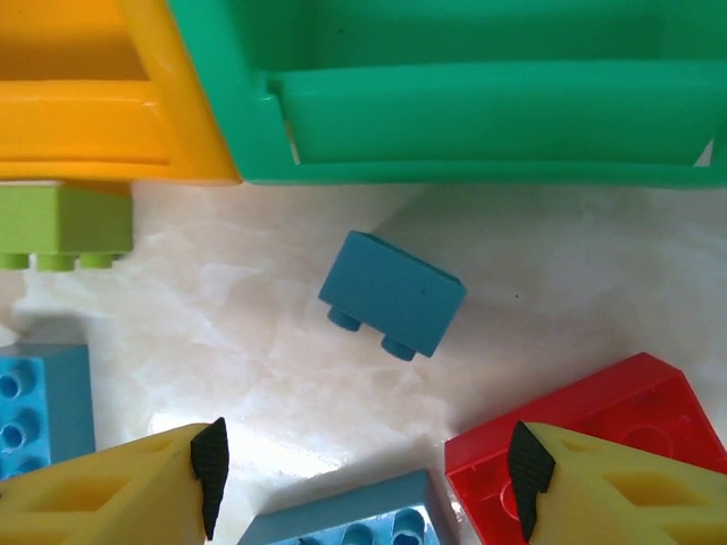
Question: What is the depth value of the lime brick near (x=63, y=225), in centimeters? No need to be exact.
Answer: approx. 12 cm

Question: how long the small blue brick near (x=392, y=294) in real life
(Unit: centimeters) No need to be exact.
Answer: approx. 3 cm

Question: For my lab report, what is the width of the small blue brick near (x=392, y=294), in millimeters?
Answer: approx. 20 mm

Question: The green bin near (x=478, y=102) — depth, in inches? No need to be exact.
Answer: approx. 4 in

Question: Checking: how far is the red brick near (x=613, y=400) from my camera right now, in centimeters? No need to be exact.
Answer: approx. 11 cm

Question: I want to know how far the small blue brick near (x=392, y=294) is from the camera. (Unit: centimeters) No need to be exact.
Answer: approx. 11 cm

